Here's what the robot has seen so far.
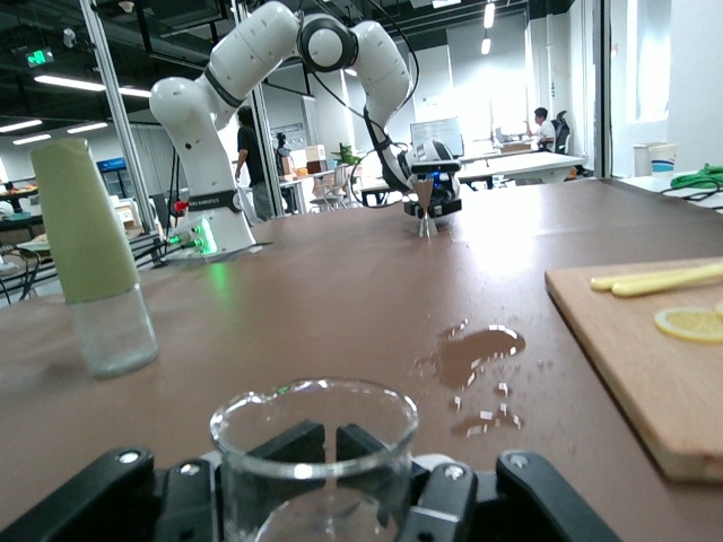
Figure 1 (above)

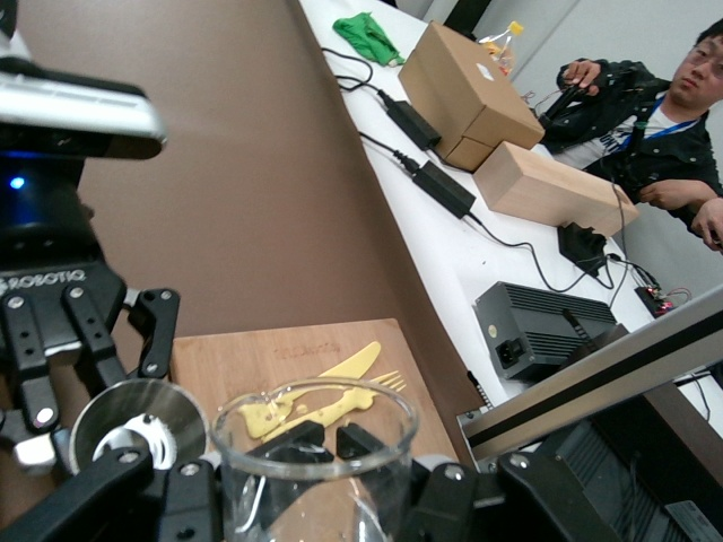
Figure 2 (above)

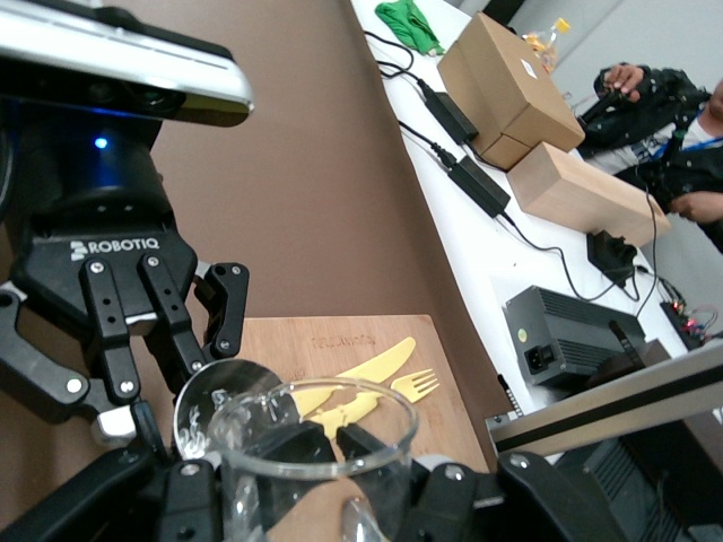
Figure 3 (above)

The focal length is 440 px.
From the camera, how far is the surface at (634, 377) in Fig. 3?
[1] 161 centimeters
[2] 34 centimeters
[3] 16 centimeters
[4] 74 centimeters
[2]

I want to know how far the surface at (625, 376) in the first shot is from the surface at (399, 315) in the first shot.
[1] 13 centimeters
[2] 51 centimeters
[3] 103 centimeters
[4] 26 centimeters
[4]

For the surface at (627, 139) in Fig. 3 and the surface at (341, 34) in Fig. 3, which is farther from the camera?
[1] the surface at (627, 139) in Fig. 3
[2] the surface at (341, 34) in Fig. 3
[1]

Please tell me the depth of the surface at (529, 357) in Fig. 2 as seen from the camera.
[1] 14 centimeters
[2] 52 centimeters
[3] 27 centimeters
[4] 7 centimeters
[2]

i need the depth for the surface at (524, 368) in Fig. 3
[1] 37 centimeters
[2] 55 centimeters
[2]

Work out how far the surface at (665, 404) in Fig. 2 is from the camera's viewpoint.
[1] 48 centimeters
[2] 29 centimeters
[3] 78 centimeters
[1]

